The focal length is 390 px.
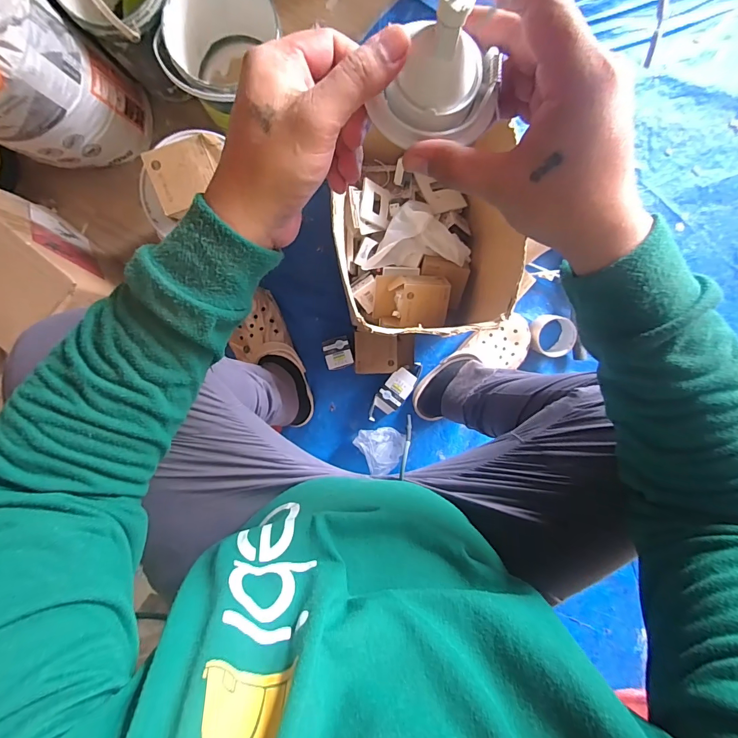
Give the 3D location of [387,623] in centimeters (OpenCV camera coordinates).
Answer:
(1.2, 17.4, 26.8)

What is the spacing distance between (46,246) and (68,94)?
8.82 inches

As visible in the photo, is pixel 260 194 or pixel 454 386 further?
pixel 454 386

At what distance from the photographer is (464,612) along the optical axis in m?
0.277

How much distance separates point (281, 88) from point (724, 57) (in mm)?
1160

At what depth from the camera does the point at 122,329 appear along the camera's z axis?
23.3 centimetres

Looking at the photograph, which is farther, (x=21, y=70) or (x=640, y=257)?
(x=21, y=70)

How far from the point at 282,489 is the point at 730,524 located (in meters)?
0.375

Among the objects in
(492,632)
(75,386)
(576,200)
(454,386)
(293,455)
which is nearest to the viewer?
(576,200)

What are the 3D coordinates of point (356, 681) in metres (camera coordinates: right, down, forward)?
(-0.008, 0.189, 0.238)

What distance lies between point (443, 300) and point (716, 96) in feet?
2.619

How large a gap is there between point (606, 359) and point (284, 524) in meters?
0.285

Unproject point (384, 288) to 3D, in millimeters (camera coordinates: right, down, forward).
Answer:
(28, -148, 709)

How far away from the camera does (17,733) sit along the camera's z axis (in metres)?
0.151

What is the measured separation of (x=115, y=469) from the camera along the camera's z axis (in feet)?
0.858

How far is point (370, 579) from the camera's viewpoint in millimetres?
319

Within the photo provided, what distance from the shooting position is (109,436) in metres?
0.249

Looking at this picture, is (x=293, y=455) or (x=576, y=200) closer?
(x=576, y=200)

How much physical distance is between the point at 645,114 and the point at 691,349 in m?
0.894

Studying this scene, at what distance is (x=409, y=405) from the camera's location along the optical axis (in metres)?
0.818

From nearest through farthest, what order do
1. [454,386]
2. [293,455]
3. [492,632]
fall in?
[492,632] < [293,455] < [454,386]

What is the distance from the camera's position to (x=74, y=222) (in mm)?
753

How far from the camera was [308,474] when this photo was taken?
0.461 m
